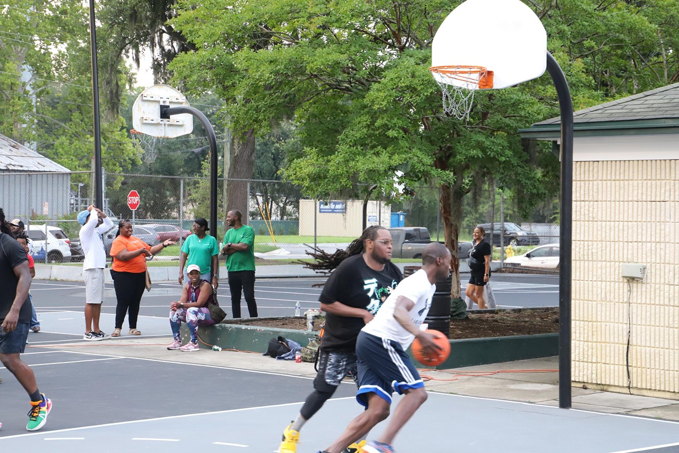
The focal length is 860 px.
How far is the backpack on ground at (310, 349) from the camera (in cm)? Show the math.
Edges: (316, 337), (308, 362)
Actual size ≈ 36.2 cm
Apparent size = √((316 - 308)² + (362 - 337)²) = 26 px
Depth = focal length · actual size / apparent size = 860 · 36.2 / 26 = 1197.4 cm
